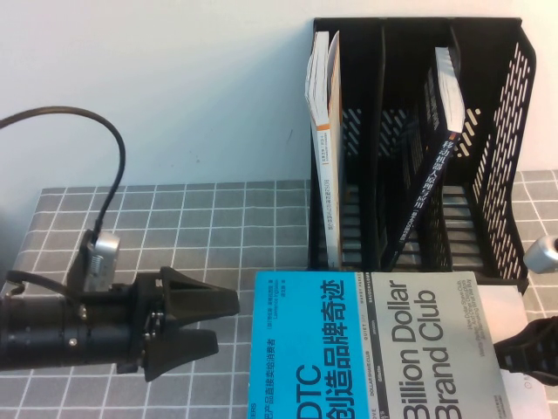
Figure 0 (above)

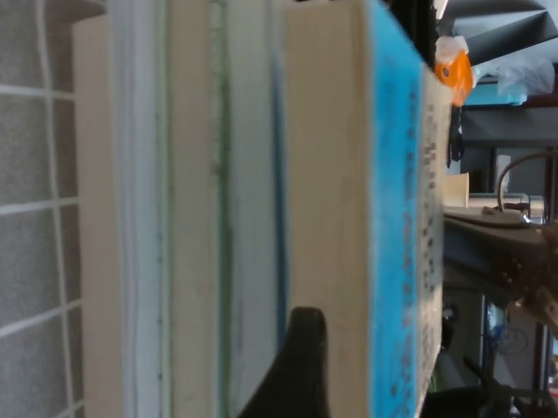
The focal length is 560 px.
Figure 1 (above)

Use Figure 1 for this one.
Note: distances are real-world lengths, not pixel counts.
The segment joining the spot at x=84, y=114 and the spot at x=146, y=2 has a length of 5.3 cm.
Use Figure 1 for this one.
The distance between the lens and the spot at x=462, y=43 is 116.8 cm.
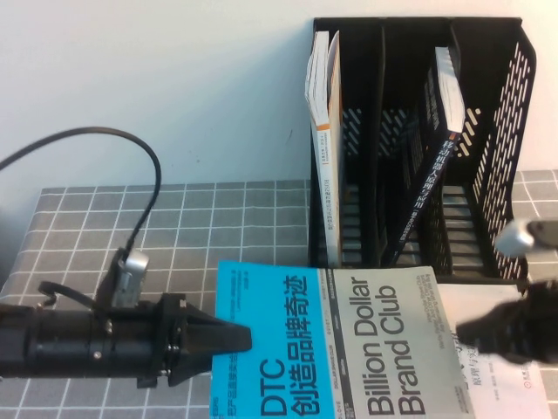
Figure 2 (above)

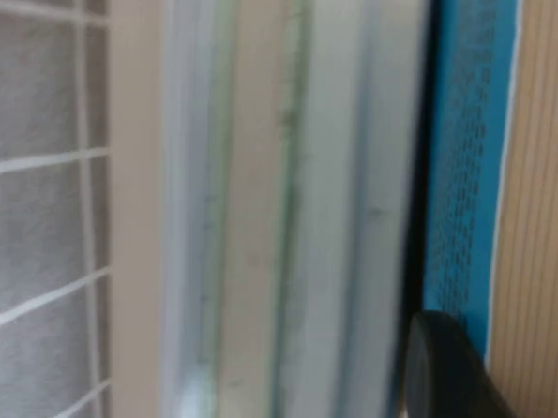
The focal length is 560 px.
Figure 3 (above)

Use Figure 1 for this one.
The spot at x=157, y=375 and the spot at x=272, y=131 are 9.4 cm apart.
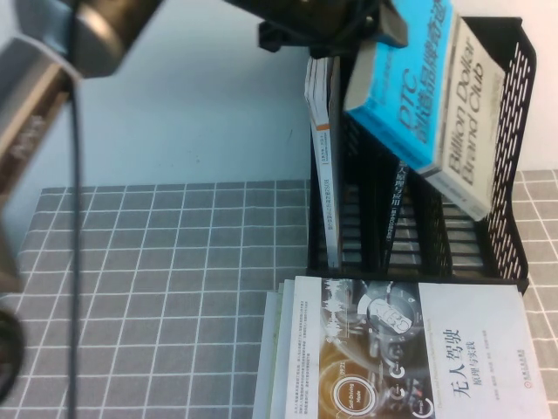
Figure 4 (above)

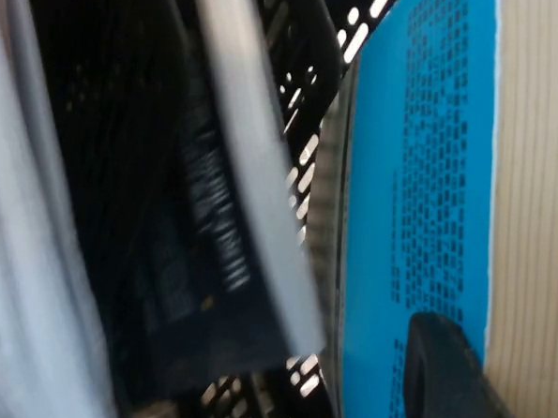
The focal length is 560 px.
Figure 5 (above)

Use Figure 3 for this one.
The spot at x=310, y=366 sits 17.3 cm from the camera.
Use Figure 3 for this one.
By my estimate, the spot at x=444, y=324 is 10.3 cm from the camera.
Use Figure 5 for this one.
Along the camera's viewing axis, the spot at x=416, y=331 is 10.5 cm out.
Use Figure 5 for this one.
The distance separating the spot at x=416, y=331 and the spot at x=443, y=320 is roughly 0.5 cm.
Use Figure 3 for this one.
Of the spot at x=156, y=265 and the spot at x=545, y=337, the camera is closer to the spot at x=545, y=337.
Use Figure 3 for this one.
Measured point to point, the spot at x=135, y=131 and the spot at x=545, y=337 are 13.2 cm apart.
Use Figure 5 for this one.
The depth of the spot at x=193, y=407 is 44.6 cm.
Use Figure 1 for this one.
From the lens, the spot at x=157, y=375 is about 19.7 cm away.
